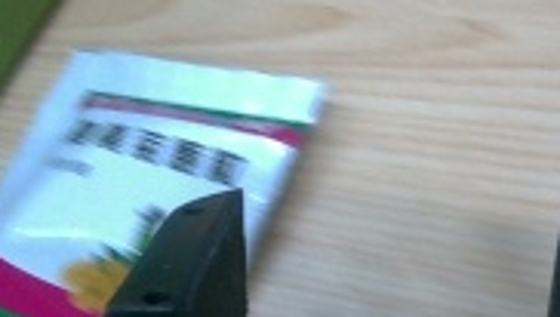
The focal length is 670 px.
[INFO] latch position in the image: No latch in this image
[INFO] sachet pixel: <106, 223>
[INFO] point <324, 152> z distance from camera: 14.7 cm
